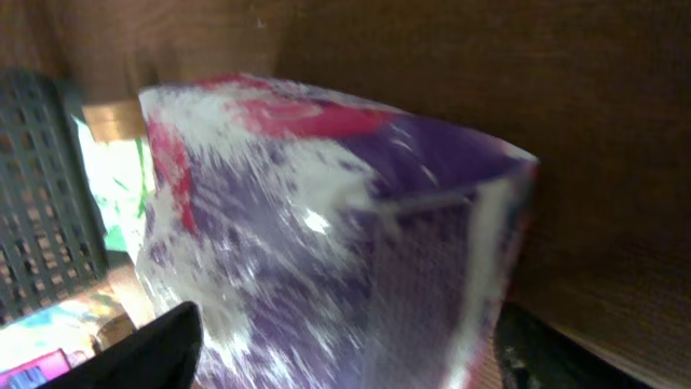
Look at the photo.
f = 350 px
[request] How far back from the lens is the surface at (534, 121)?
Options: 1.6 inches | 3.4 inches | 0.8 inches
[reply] 3.4 inches
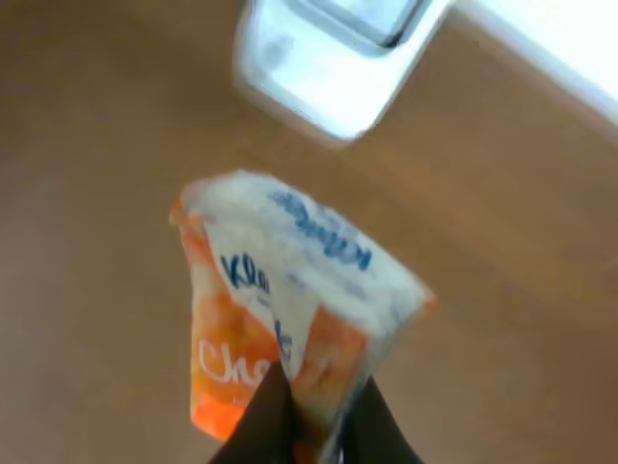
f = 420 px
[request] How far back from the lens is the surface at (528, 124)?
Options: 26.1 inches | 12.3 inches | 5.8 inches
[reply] 12.3 inches
